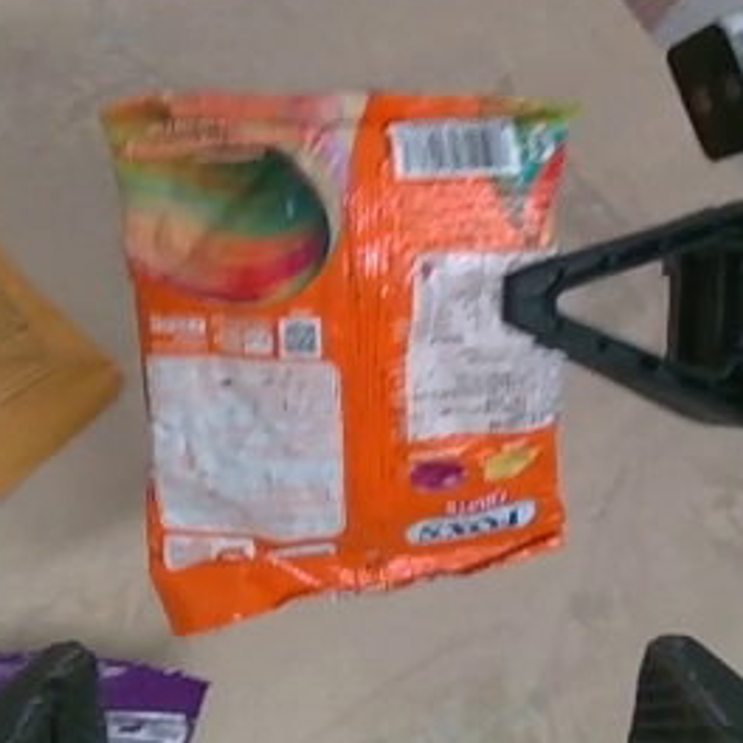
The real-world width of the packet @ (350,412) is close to 11 centimetres.
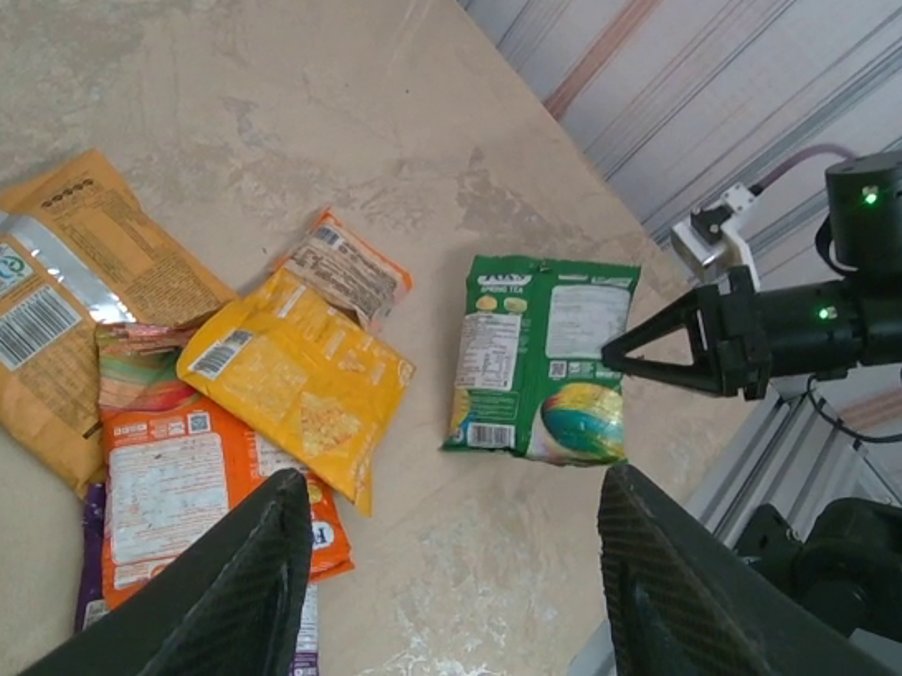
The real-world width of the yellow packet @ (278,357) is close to 13 centimetres.
